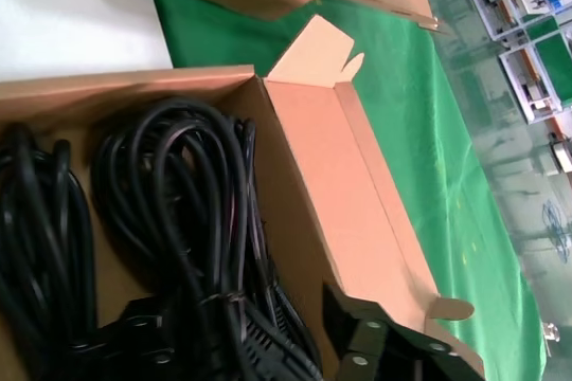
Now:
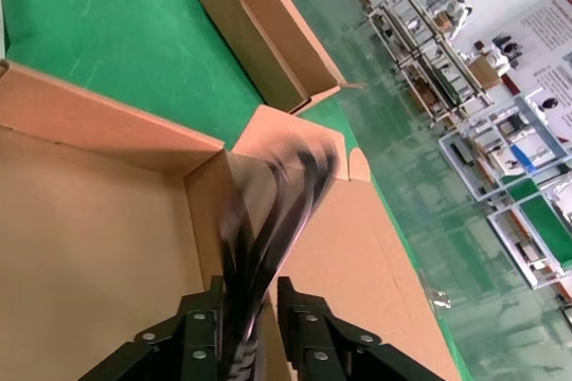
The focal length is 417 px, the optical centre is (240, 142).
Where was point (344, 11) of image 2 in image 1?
out of view
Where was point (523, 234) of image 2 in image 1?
[532, 75]
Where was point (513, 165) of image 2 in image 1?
[538, 5]
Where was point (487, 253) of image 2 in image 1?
[493, 93]
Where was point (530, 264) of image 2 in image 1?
[531, 102]
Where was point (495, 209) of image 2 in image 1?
[508, 49]
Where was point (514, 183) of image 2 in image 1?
[534, 21]
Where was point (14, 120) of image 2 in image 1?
out of view
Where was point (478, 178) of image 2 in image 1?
[498, 19]
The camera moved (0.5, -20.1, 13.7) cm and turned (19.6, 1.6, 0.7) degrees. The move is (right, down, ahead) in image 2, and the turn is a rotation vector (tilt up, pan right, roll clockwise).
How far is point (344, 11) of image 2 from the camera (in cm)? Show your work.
In image 1: out of view, so can't triangulate
Estimated depth ≈ 501.2 cm
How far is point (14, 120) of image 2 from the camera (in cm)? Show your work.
In image 1: out of view, so can't triangulate
Estimated depth ≈ 25.2 cm
